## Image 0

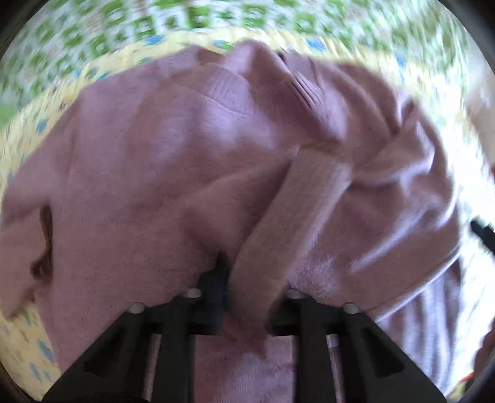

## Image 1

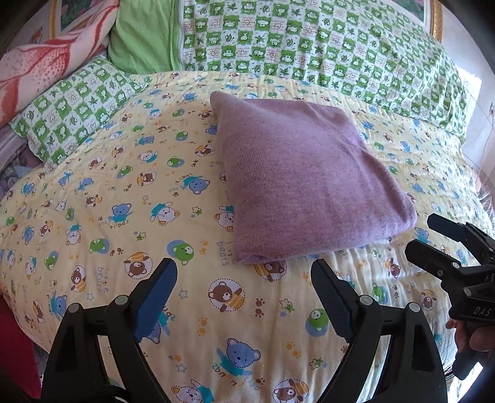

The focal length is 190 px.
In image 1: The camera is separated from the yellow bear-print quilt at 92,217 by 20.0 cm.
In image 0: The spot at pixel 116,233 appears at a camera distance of 11.3 cm.
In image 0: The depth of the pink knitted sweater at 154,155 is 12.2 cm.
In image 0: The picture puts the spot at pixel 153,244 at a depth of 10.7 cm.
